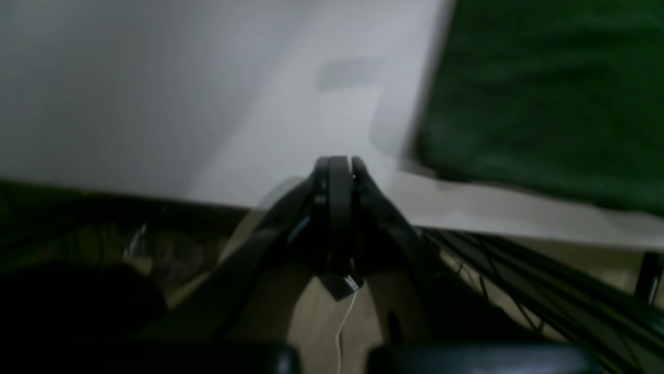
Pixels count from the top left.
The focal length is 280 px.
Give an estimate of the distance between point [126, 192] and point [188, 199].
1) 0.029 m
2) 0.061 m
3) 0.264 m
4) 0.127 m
1) 0.029 m
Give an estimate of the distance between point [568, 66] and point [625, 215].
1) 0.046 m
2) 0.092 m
2) 0.092 m
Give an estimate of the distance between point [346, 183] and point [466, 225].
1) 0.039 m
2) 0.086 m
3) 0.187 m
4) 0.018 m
2) 0.086 m
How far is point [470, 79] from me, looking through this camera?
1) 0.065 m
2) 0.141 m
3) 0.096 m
2) 0.141 m
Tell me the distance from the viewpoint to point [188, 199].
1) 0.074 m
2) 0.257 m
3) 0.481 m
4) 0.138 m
4) 0.138 m
